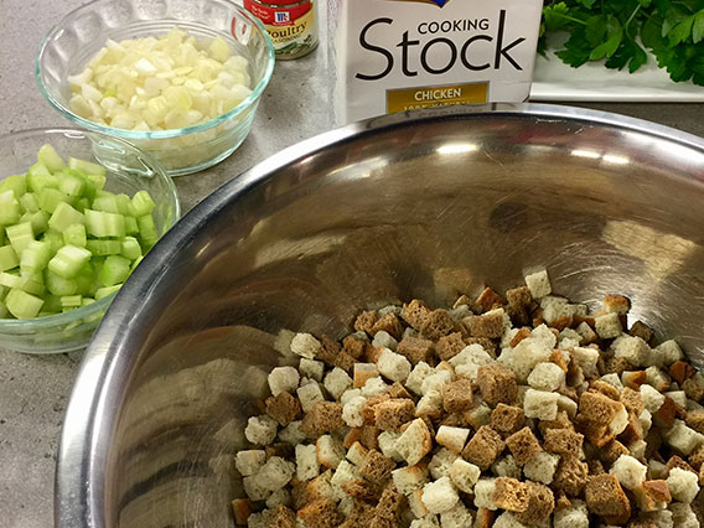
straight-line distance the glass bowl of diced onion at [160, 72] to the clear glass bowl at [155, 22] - 0.063 meters
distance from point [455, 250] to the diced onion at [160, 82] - 0.177 meters
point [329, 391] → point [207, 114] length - 0.162 meters
